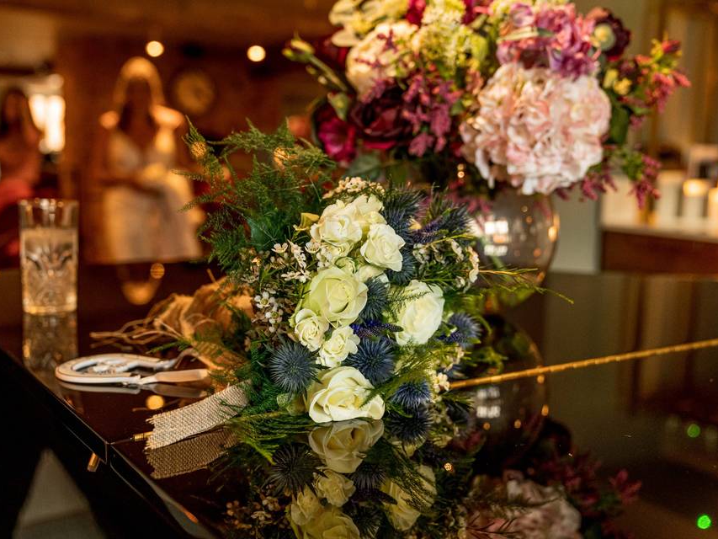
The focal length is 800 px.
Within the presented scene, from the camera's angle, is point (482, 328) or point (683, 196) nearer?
point (482, 328)

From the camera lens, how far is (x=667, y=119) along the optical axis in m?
4.20

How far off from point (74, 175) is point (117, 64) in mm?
1596

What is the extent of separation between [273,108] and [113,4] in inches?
94.4

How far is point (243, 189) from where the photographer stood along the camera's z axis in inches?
29.2

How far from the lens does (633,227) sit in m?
3.58

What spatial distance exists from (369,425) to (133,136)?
17.9 ft

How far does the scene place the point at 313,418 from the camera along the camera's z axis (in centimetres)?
69

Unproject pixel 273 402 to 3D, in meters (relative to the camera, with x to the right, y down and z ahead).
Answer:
(-0.07, 0.12, 0.69)

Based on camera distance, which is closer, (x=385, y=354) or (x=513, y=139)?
(x=385, y=354)

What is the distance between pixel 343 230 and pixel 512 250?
565mm

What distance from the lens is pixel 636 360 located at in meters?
1.07

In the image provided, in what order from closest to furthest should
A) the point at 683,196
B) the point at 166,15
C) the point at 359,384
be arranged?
the point at 359,384, the point at 683,196, the point at 166,15

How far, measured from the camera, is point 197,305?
101 centimetres

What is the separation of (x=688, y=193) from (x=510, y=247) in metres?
3.22

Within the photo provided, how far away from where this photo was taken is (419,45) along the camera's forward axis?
1088mm

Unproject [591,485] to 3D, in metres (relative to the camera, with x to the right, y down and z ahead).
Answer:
(0.18, 0.16, 0.61)

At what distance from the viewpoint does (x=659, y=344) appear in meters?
1.17

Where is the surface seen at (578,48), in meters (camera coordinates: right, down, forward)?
(0.28, -0.28, 1.03)

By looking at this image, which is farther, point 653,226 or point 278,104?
point 278,104

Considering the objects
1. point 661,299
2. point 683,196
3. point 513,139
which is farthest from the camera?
point 683,196

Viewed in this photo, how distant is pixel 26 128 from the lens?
6387mm

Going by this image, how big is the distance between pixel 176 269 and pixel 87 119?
19.4 feet
